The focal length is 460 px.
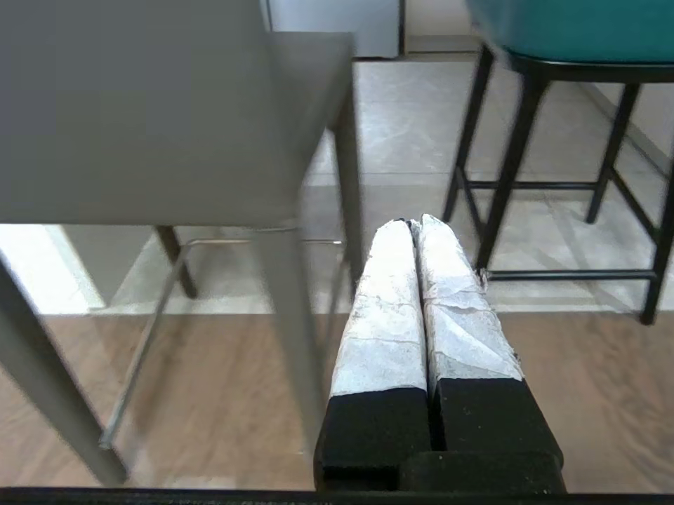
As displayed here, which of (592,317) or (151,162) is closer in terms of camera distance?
(151,162)

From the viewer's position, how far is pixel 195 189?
36.6 centimetres

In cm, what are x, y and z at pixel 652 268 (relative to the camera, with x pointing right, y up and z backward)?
(64.3, -3.3, -87.2)

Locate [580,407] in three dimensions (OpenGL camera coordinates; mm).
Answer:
(459, -292, -815)

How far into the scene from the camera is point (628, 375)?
0.854 meters

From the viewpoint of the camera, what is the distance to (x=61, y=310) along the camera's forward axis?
1086mm

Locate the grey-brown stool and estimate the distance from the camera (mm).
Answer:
[104, 119], 333 mm

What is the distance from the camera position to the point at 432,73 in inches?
85.14

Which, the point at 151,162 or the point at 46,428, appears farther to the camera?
the point at 46,428

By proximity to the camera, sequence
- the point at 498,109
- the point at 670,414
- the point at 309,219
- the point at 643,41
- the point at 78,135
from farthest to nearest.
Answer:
1. the point at 498,109
2. the point at 309,219
3. the point at 670,414
4. the point at 643,41
5. the point at 78,135

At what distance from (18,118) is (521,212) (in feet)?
4.002

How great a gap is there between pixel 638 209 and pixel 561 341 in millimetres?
338

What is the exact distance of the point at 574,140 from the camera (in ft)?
5.242

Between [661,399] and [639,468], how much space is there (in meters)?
0.164

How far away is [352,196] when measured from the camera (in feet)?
2.727

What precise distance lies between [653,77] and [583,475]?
2.095 feet

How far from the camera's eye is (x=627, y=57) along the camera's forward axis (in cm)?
59.9

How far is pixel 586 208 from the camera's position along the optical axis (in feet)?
4.227
